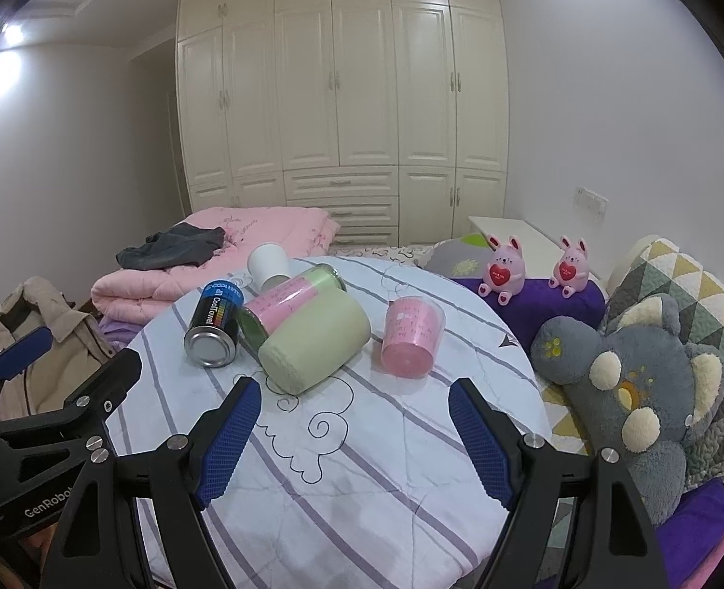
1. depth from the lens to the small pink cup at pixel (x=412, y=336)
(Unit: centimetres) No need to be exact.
28
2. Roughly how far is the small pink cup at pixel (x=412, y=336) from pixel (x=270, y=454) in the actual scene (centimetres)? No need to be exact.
17
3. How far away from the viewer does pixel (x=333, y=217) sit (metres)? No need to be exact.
2.07
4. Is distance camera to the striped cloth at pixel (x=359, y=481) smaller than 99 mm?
No
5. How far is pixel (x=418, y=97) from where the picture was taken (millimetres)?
1626
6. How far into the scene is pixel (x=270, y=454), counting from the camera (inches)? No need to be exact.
9
